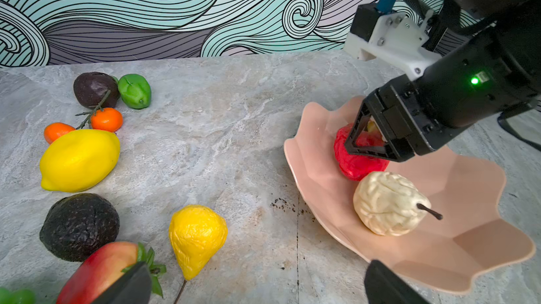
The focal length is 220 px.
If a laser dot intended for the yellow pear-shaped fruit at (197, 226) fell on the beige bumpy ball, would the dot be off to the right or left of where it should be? right
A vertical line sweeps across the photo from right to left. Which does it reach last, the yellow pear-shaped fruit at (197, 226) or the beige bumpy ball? the yellow pear-shaped fruit
